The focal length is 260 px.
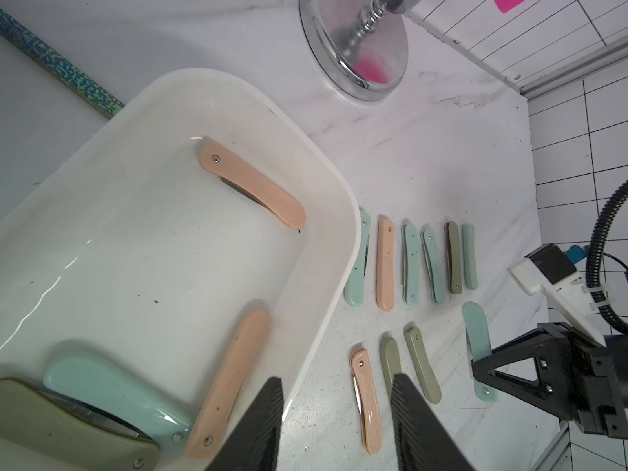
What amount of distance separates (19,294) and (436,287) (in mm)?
387

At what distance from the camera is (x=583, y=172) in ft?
1.844

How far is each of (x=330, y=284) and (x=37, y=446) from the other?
0.187 metres

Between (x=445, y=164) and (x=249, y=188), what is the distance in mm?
325

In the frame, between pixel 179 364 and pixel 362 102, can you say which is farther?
pixel 362 102

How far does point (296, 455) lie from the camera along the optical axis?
9.39 inches

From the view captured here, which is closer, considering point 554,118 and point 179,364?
point 179,364

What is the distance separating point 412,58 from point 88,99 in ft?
1.287

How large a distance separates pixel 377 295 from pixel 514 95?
59.2cm

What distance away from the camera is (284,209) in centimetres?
24.2

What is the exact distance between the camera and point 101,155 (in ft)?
0.456

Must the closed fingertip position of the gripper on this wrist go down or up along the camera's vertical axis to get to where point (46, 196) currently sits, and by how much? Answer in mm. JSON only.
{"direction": "up", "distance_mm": 66}

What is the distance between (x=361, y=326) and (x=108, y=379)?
0.711 feet

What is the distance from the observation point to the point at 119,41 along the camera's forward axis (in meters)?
0.194

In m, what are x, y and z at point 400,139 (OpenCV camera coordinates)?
(0.118, -0.122, 0.355)

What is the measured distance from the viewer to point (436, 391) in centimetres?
33.2

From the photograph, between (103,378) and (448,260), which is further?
(448,260)

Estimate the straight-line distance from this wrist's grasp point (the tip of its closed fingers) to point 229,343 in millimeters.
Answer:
141

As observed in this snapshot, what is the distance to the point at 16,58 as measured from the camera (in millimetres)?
167

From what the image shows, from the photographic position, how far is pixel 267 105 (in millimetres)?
183

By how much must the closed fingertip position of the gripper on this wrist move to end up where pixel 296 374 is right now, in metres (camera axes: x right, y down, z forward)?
(-0.016, 0.038, 0.085)

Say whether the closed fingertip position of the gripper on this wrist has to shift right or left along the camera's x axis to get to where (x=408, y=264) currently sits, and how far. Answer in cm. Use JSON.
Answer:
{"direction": "right", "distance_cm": 11.5}

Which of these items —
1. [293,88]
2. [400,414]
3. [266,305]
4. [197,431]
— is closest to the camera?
[400,414]

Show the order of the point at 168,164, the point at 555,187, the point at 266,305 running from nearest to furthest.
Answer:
the point at 168,164 → the point at 266,305 → the point at 555,187

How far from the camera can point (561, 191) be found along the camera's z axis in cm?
59.4

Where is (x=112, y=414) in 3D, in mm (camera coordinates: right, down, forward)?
(-123, 103, 168)

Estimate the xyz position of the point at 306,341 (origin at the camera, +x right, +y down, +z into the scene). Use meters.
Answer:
(-0.005, 0.072, 0.194)
